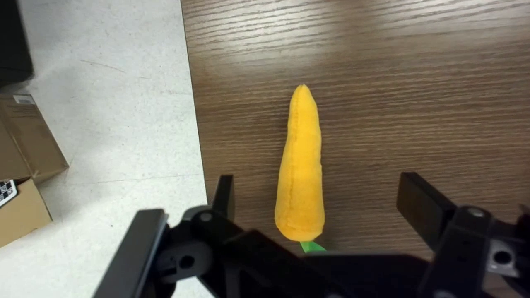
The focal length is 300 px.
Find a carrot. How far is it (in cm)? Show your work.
Pixel: (299, 174)
Endpoints: (279, 168), (321, 168)
Size in pixels = 321 - 279 = 42 px
Physical size ≈ 2.9 cm
Distance = focal length × physical size / size in pixels = 300 × 2.9 / 42 = 20.7 cm
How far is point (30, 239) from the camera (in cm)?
112.3
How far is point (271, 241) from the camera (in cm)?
9.3
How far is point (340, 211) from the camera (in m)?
0.253
